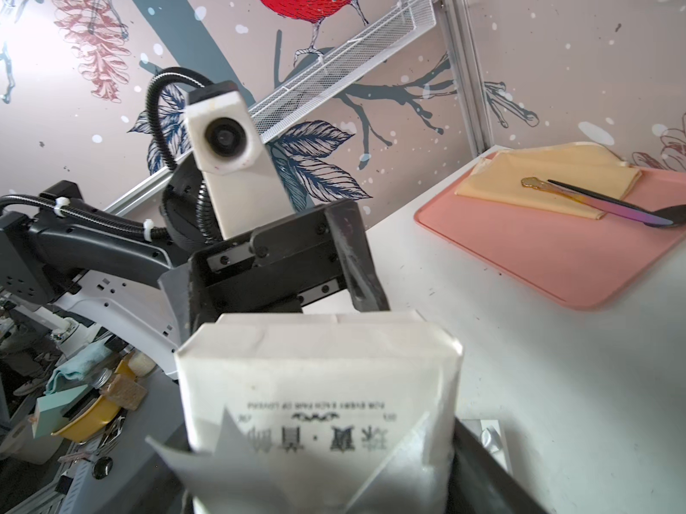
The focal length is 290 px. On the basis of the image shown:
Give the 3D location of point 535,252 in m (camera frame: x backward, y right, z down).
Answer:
(-0.487, 0.304, -0.007)

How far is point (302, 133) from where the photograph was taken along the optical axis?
67.1 centimetres

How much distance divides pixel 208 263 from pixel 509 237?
0.514 meters

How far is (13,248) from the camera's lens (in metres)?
0.267

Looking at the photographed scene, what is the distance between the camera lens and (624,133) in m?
0.508

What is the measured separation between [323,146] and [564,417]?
0.619 meters

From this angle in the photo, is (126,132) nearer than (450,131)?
Yes

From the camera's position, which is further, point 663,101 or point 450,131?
point 450,131

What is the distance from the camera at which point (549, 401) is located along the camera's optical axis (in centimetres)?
34.9

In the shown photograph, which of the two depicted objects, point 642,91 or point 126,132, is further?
point 126,132

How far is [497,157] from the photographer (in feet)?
2.233

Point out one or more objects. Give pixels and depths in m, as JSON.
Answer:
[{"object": "dark-bowled spoon", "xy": [625, 208], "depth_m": 0.458}]

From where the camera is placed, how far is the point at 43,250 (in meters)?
0.282

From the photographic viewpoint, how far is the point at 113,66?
51.0 cm

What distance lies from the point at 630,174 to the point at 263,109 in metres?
0.631

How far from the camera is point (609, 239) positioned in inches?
17.56

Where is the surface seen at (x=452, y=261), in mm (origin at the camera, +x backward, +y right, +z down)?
(-553, 200, 8)

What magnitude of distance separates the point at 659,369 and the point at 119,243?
22.33 inches
